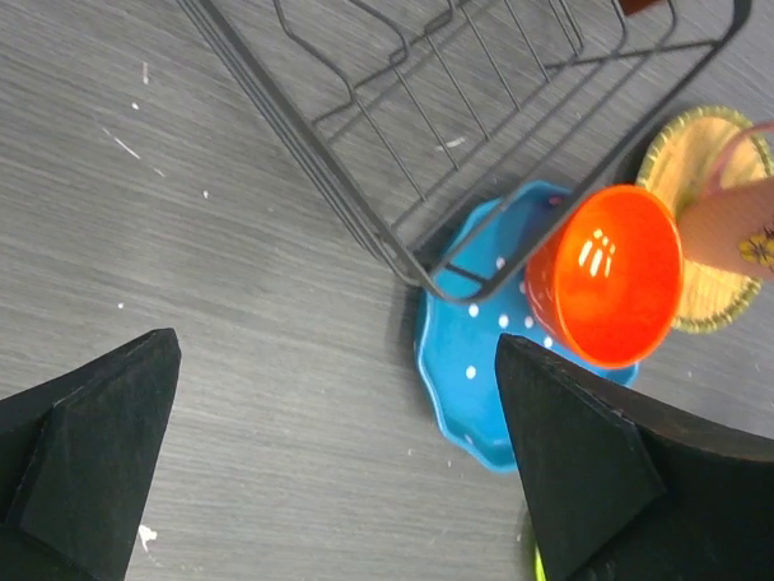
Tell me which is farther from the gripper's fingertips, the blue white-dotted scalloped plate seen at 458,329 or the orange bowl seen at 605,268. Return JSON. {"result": "orange bowl"}
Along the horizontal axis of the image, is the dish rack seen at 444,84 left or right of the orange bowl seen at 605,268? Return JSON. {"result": "left"}
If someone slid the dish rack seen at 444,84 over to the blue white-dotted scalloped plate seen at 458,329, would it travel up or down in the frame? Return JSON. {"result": "down"}
